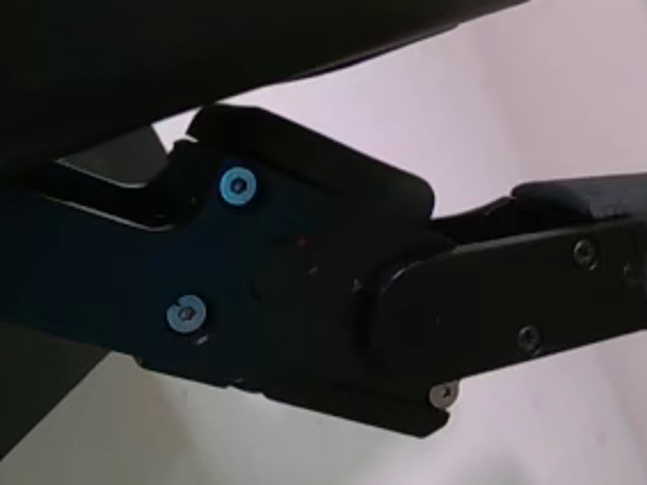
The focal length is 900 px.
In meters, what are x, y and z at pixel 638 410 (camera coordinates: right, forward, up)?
(0.179, 0.494, -0.096)

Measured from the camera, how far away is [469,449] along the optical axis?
1.225 feet

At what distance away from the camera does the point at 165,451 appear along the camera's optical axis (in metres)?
0.25

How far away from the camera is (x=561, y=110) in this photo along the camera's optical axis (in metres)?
0.45

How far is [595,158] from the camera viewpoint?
450 mm

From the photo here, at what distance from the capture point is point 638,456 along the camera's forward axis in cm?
50.5

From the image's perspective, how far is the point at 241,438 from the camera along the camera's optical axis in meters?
0.28

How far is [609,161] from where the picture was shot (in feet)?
1.47

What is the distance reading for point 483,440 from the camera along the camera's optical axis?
0.38 metres

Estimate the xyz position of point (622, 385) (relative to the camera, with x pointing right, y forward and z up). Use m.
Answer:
(0.169, 0.492, -0.081)

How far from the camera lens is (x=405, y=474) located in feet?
1.11

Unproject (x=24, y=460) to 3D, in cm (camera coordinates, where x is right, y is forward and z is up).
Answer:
(-6.6, 21.9, -4.9)
